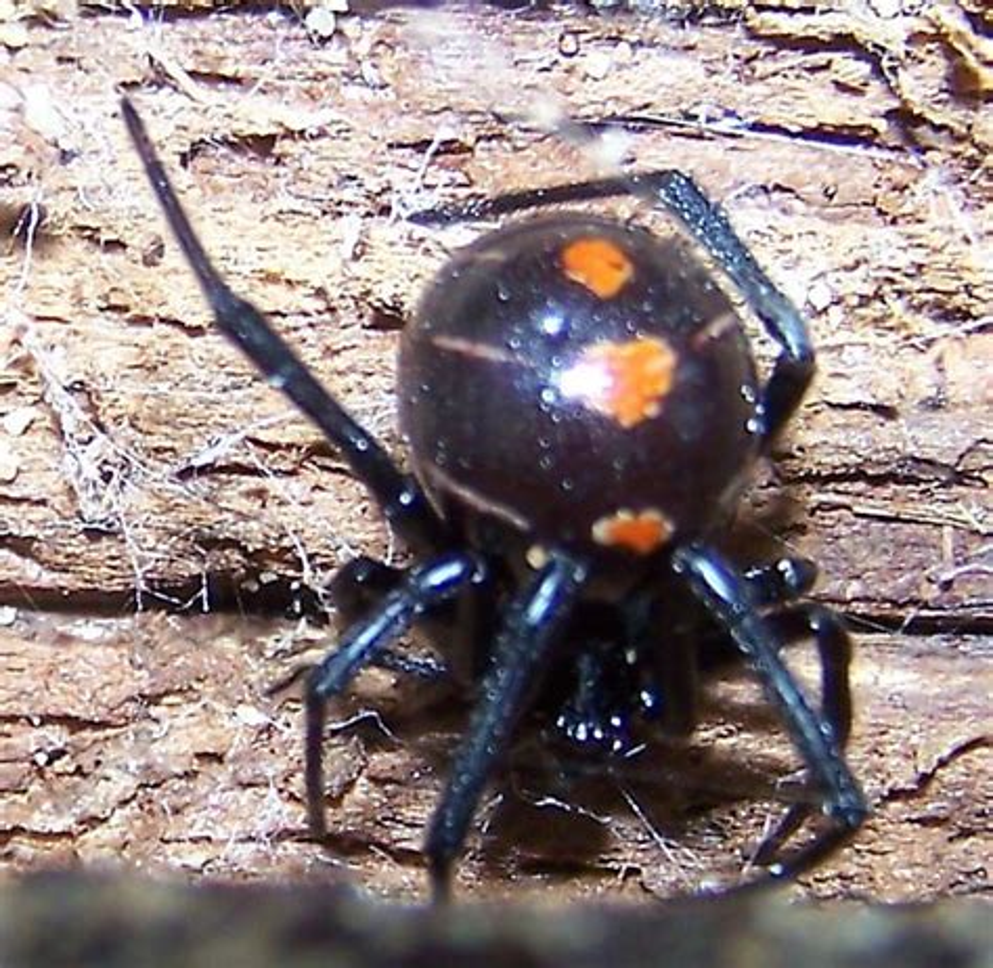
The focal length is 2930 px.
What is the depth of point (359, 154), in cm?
9.4
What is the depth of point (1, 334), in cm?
9.3
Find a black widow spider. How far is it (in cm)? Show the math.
Position in the image: (575, 491)
Edge pixels: (455, 208), (751, 881)
Size in the image = √((751 − 455)² + (881 − 208)²) = 735 px
True size ≈ 2.1 cm
Distance from the camera = focal length × true size / size in the image = 2930 × 2.1 / 735 = 8.4 cm
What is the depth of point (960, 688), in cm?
9.4
